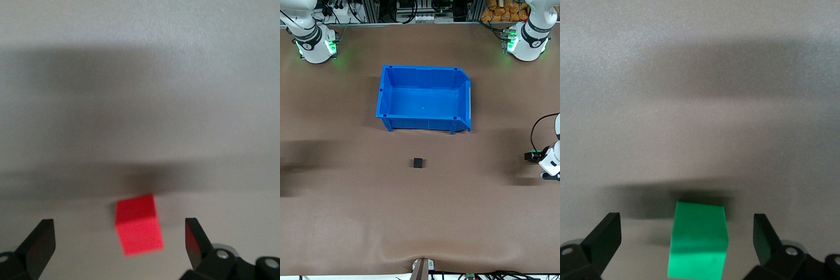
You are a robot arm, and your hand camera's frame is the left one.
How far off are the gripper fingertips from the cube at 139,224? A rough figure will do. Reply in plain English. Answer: Measured at the fingertips, my distance to the cube at 139,224 is 0.03 metres.
